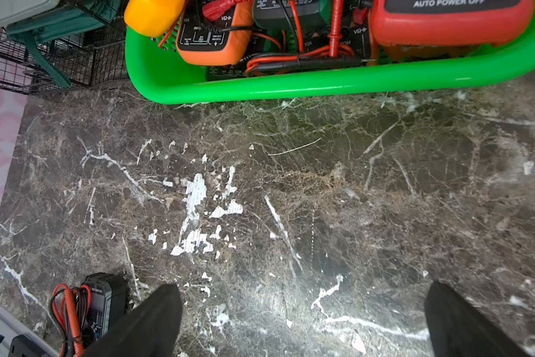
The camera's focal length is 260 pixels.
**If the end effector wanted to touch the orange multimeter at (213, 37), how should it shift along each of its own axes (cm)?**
8.6 cm left; 6.7 cm up; 20.1 cm forward

